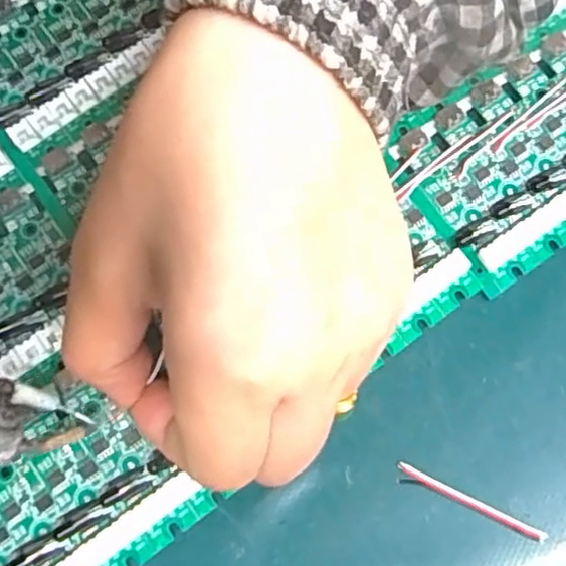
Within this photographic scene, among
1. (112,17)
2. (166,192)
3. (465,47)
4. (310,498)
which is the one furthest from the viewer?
(112,17)

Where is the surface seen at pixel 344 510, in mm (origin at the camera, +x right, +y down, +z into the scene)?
(19, 72, 204)

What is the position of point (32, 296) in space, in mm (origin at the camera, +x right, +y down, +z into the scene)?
(-83, 5, 224)

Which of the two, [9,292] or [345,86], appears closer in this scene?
[345,86]

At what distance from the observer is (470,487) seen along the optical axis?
0.665 feet

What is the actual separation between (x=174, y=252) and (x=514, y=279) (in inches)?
4.85

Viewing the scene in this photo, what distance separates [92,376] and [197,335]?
0.185 feet

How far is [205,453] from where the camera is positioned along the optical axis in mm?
159

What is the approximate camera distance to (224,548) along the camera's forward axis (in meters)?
0.203

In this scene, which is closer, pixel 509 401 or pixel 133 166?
pixel 133 166

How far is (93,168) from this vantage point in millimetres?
236

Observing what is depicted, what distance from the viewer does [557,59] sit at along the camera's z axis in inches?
9.22

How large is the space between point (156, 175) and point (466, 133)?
12.7 centimetres

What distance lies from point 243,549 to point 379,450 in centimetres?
5.2

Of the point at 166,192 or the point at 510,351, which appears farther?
the point at 510,351

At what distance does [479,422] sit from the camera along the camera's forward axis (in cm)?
20.8

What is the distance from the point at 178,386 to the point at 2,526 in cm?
9.7

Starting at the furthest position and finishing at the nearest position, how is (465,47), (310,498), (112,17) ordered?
(112,17), (310,498), (465,47)

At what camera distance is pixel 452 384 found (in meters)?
0.212

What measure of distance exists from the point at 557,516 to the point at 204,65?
167 millimetres

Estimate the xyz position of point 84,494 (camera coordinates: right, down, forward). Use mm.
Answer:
(-61, 66, 206)

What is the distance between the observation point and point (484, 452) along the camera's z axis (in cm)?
20.6

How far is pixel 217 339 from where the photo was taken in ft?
0.461
